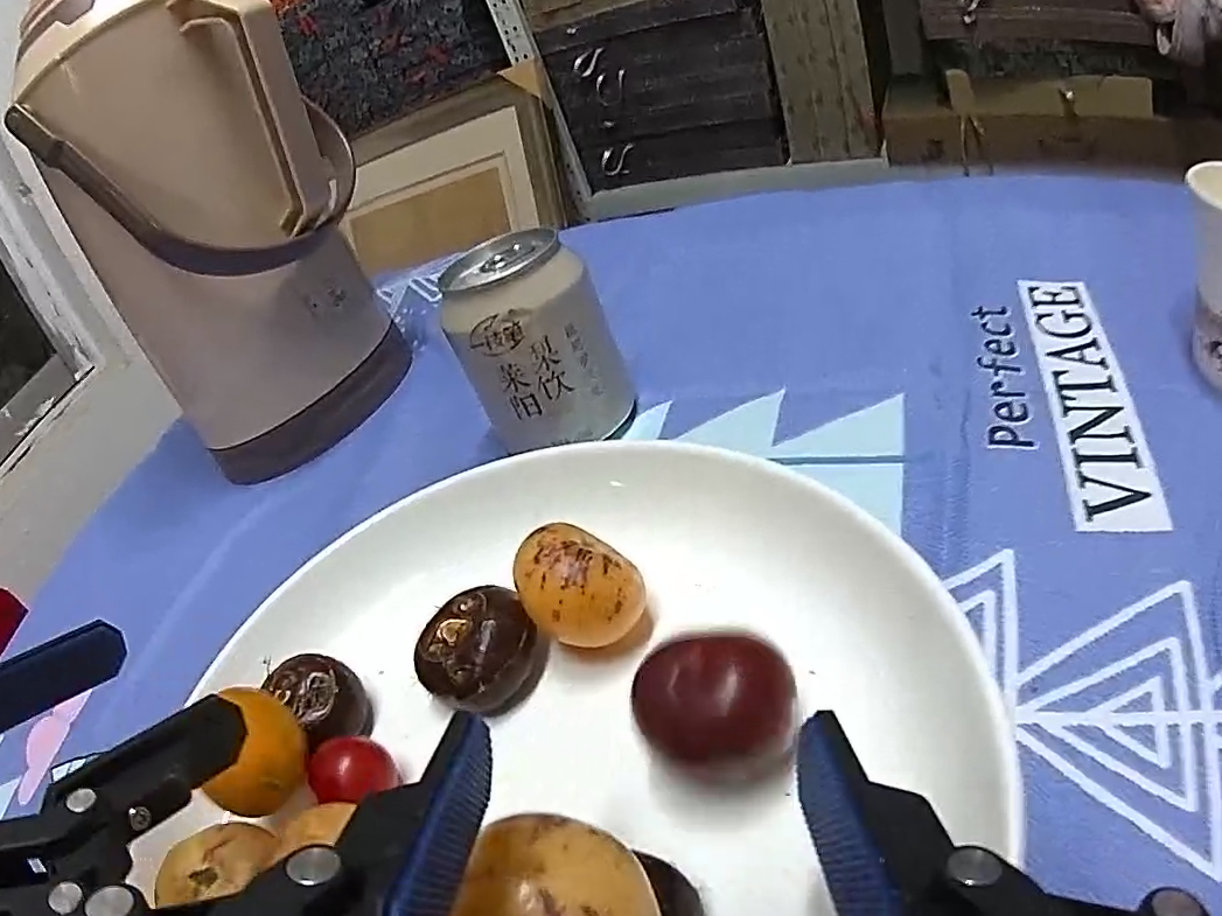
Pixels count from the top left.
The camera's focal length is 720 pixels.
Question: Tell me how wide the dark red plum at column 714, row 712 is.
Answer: 0.038 m.

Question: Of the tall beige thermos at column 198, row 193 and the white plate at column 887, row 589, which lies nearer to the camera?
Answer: The white plate.

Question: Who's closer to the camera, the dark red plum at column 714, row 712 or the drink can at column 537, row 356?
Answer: The dark red plum.

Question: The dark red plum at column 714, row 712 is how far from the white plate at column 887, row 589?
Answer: 0.058 m.

